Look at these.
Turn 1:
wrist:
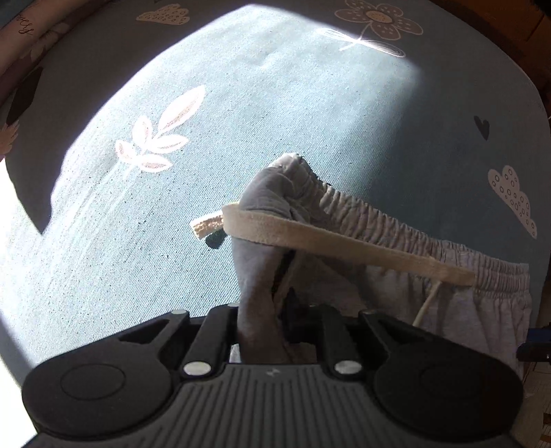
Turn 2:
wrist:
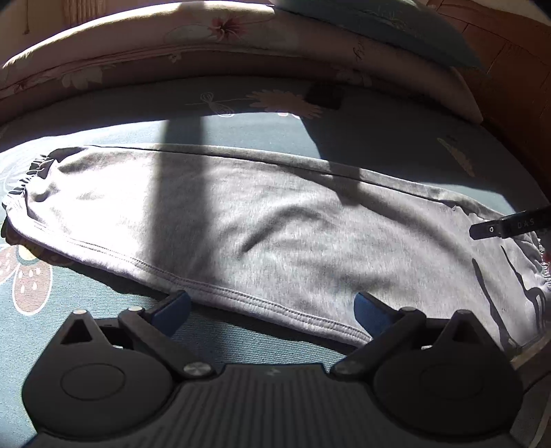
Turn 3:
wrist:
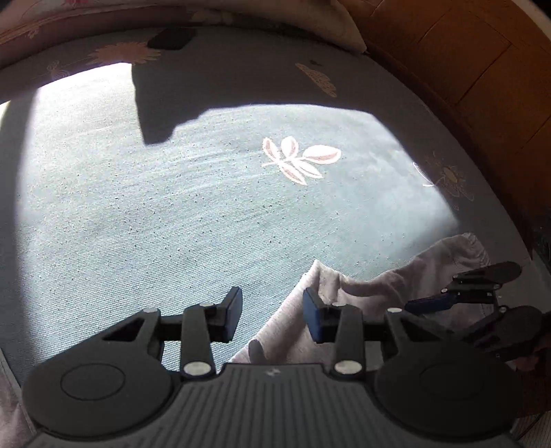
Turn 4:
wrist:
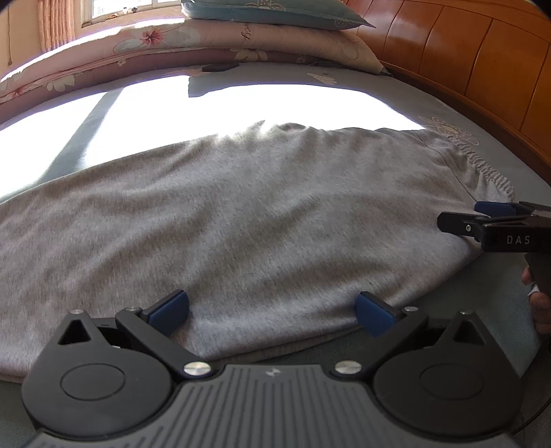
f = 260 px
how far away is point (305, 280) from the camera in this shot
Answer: 15.8 centimeters
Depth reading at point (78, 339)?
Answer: 6.9 centimeters
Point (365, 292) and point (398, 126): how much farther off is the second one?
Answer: 26.3 centimeters
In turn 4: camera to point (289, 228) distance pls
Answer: 18.6 centimeters
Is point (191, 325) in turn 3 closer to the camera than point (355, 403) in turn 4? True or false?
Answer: false
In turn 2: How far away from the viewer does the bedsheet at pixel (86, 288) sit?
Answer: 18.3 centimeters
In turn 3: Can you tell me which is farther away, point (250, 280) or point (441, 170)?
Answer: point (441, 170)
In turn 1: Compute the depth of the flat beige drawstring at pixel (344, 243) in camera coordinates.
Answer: 12.7 centimeters
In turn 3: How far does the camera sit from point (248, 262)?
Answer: 20.6 centimeters
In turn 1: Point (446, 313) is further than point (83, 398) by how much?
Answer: 12.1 centimeters
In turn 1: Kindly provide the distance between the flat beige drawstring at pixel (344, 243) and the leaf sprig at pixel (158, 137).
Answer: 20.6 centimeters
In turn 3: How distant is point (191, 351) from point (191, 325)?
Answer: 1.7 centimeters
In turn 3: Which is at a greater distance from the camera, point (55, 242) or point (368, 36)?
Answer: point (368, 36)
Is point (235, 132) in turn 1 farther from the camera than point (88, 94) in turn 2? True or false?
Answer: false
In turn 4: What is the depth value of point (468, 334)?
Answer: 7.0 centimeters
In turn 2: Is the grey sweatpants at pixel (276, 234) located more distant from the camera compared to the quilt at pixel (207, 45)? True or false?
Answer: false
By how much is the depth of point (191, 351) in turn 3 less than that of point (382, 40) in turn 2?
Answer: 43.7 centimeters
